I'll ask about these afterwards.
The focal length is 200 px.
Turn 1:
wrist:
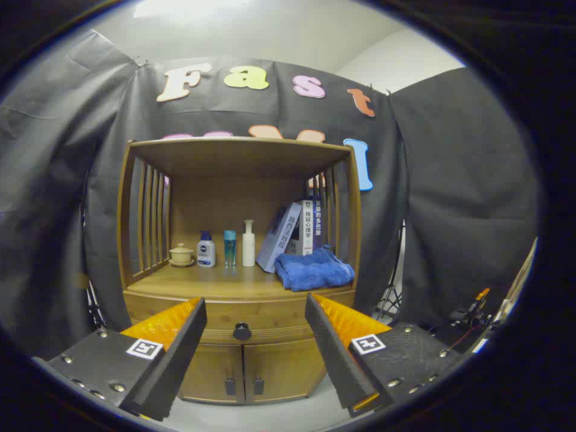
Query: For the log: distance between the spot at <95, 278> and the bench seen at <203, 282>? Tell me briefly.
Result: Around 54.2 cm, point to point.
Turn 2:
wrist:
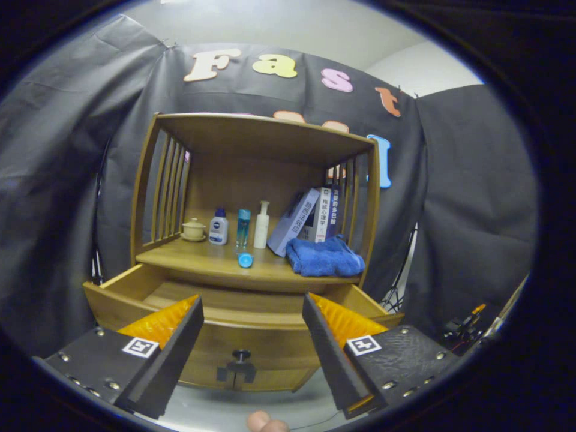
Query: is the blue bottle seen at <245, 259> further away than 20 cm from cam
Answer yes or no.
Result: yes
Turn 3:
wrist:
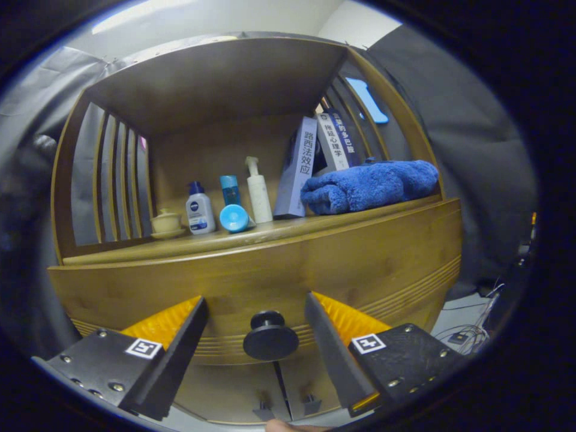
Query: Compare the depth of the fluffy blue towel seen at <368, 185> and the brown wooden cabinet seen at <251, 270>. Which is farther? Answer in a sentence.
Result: The fluffy blue towel is further away.
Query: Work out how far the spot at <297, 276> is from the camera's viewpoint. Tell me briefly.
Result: About 15.1 cm.
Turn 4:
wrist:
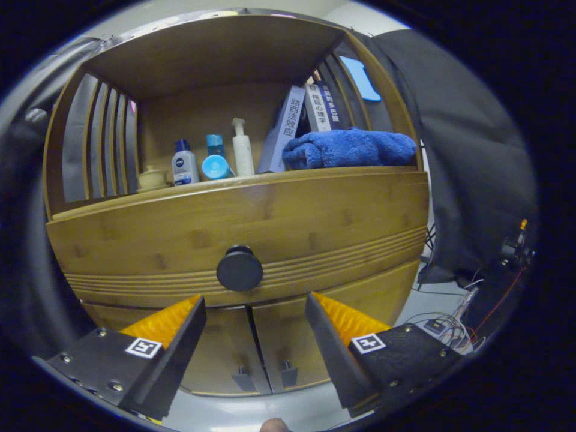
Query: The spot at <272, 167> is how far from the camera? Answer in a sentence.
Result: It's 43.7 cm away.
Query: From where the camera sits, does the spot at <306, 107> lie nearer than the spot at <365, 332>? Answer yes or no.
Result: no
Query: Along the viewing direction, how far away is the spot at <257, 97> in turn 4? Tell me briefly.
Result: Somewhere near 53.2 cm.
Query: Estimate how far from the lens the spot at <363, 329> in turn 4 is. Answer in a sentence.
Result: I'd say 8.8 cm.
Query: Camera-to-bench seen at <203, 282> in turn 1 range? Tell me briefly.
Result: Roughly 43.4 cm from the viewpoint.
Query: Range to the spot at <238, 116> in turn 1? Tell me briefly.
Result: Looks like 79.0 cm.
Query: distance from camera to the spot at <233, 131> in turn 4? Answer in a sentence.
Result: Its depth is about 54.2 cm.
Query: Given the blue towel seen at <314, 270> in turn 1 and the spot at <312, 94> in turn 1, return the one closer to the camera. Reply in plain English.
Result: The blue towel seen at <314, 270> in turn 1, by the look of it.
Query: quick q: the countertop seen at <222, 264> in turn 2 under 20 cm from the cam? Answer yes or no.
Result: no
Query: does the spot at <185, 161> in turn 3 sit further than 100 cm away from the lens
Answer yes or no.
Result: no
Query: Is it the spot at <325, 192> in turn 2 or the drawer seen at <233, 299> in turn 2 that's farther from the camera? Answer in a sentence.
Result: The spot at <325, 192> in turn 2 sits farther back.
